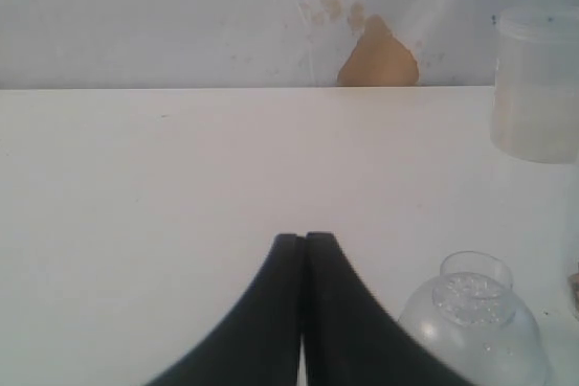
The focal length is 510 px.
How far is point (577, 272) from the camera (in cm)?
33.8
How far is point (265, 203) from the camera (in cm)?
47.6
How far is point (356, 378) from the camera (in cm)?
6.4
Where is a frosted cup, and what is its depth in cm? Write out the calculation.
Pixel: (543, 85)
Edge pixels: (544, 162), (553, 7)
Span in pixels = sqrt((553 - 544)^2 + (162 - 7)^2) = 155 px
True span: about 15.3 cm
Distance from the camera = focal length * true span / span in pixels = 510 * 15.3 / 155 = 50.3 cm
